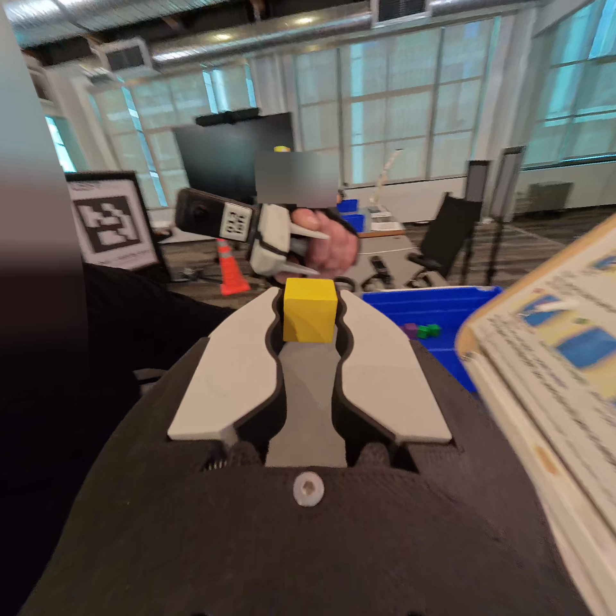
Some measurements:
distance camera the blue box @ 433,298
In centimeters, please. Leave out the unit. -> 56.6
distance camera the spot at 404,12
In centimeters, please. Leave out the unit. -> 311.4
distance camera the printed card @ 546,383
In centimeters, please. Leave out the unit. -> 20.4
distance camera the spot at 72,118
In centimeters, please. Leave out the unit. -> 426.0
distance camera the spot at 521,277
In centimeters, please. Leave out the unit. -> 257.9
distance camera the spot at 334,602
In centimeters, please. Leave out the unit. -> 3.8
